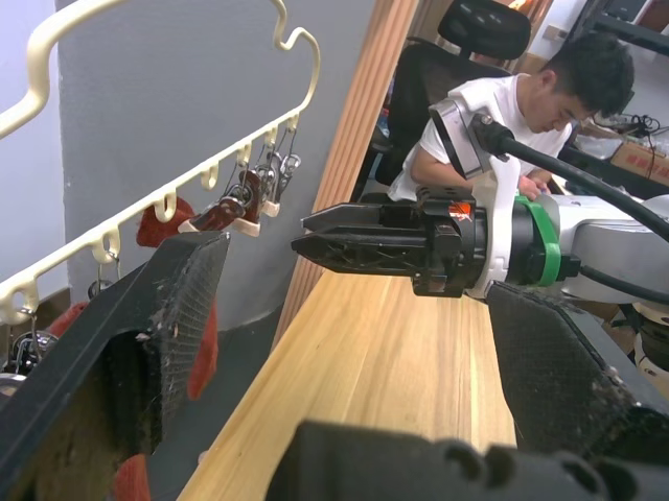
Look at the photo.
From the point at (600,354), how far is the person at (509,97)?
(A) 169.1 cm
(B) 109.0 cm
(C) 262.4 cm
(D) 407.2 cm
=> B
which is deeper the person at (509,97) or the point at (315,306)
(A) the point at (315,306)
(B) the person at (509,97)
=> B
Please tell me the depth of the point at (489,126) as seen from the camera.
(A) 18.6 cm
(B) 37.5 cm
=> A
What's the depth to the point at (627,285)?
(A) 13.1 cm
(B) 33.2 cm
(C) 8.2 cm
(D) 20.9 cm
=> D
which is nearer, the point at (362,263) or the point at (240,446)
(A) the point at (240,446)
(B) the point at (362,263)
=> B
